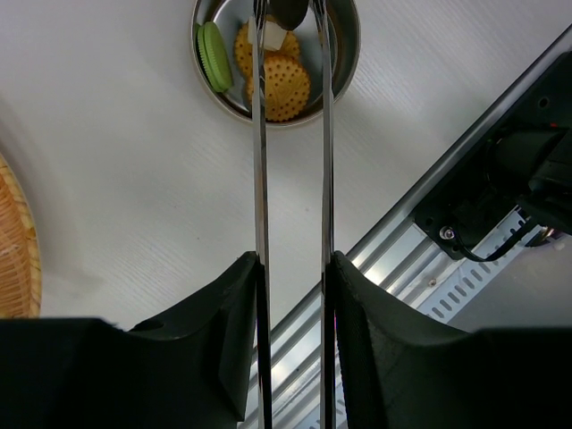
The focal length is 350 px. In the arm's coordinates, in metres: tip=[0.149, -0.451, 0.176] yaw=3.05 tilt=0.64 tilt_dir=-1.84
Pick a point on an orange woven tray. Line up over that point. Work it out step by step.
Orange woven tray: at (21, 272)
Spot straight below the gripper: (270, 194)
Error right in the image ≈ -0.202 m
Error up in the image ≈ -0.054 m
Image right, in the arm's axes = (cos(yaw), sin(yaw)) = (cos(3.05), sin(3.05)) = (-0.996, 0.091)
Image up, in the arm's axes = (-sin(yaw), cos(yaw)) = (-0.091, -0.996)
Move = error right · image right + error up · image up = -0.202 · (-0.996, 0.091) + (-0.054) · (-0.091, -0.996) = (0.206, 0.035) m
Target = tip + move = (0.149, -0.451) + (0.206, 0.035) = (0.355, -0.416) m
Length of the move = √(0.206² + 0.035²) = 0.209 m
Lined up before moving (within 0.02 m)? 0.209 ≥ 0.02, so no
